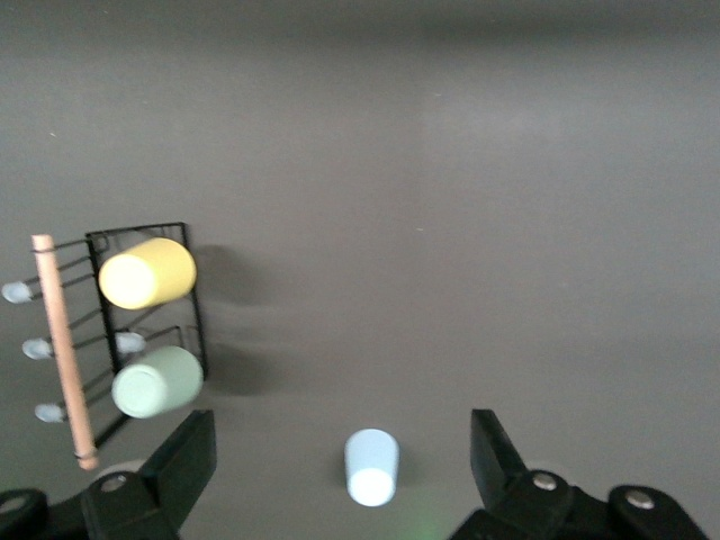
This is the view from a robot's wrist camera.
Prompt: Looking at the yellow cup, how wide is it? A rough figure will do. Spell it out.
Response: Seven centimetres.

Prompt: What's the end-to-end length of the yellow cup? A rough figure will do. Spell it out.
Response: Eleven centimetres.

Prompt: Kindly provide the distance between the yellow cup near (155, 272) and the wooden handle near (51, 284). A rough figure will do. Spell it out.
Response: Nine centimetres.

